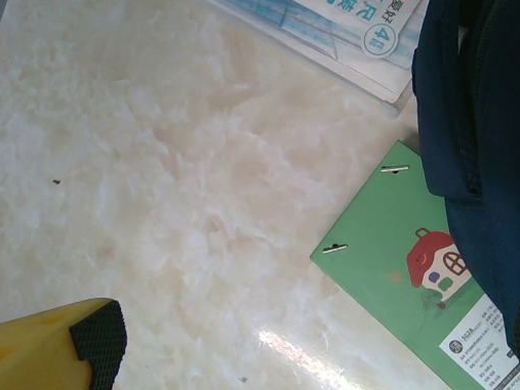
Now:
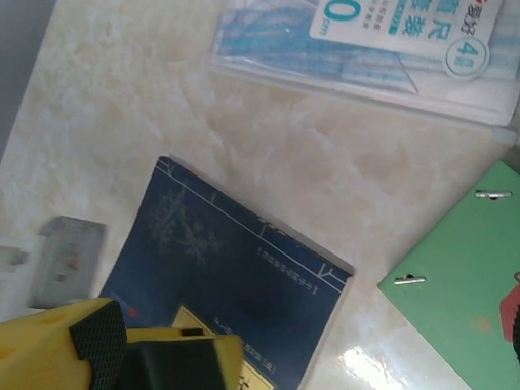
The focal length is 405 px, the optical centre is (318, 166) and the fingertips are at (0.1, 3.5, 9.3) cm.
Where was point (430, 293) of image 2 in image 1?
[352, 257]
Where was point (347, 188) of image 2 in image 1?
[281, 179]
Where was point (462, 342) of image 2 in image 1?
[381, 294]
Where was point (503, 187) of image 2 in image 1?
[402, 162]
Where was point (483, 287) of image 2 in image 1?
[394, 246]
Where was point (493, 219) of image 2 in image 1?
[396, 188]
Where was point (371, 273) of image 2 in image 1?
[305, 249]
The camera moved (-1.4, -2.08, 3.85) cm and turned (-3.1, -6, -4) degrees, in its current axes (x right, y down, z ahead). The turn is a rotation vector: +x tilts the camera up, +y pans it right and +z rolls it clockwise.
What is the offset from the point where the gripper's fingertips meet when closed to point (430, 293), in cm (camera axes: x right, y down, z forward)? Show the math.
In image 1: (352, 257)
Lens distortion: small
With the camera's turn undone = (352, 257) rotated by (3.1, 6, 4) degrees = (389, 239)
Shift in y = 239 - 293 = -54 px
Pixels from centre = 239 - 166 = 73 px
Depth = (focal length × move down - pixels from centre × move ahead) / shift = (405 × (-2.08) - 73 × 3.85) / (-54) = (-842.4 - 281.05) / (-54) = -1123.45 / (-54) = 20.8 cm
Right of the camera = (x - centre x) × depth / focal length = (430 - 318) × 20.8 / 405 = 5.8 cm
Down from the camera = (y - centre y) × depth / focal length = (293 - 166) × 20.8 / 405 = 6.5 cm
Offset = (right, down, depth) - fingertips = (5.8, 6.5, 20.8) - (0.1, 3.5, 9.3) = (5.7, 3.0, 11.5) cm
Between the fingers? no
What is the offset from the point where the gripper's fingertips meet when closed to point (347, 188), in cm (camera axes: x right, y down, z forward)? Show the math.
In image 1: (281, 179)
Lens distortion: small
With the camera's turn undone = (281, 179) rotated by (3.1, 6, 4) degrees = (323, 156)
Shift in y = 156 - 188 = -32 px
Pixels from centre = 156 - 166 = -10 px
Depth = (focal length × move down - pixels from centre × move ahead) / shift = (405 × (-2.08) - (-10) × 3.85) / (-32) = (-842.4 - (-38.5)) / (-32) = -803.9 / (-32) = 25.1 cm
Right of the camera = (x - centre x) × depth / focal length = (347 - 318) × 25.1 / 405 = 1.8 cm
Down from the camera = (y - centre y) × depth / focal length = (188 - 166) × 25.1 / 405 = 1.4 cm
Offset = (right, down, depth) - fingertips = (1.8, 1.4, 25.1) - (0.1, 3.5, 9.3) = (1.7, -2.1, 15.8) cm
Between the fingers? no
